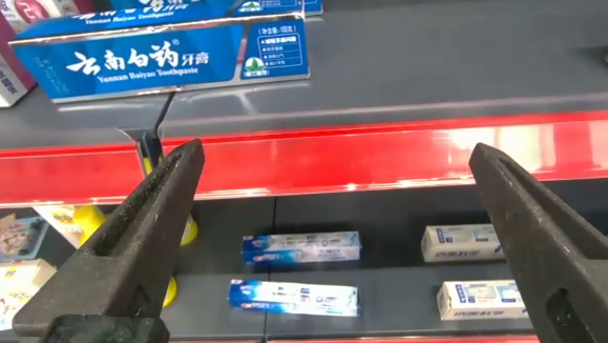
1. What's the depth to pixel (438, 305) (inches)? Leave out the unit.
21.3
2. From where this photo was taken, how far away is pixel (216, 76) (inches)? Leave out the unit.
9.2
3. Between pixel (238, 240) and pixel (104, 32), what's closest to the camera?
pixel (104, 32)
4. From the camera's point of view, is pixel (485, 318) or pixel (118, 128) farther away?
pixel (485, 318)
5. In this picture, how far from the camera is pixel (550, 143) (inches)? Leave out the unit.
7.9
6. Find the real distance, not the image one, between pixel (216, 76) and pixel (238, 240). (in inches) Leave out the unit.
18.5
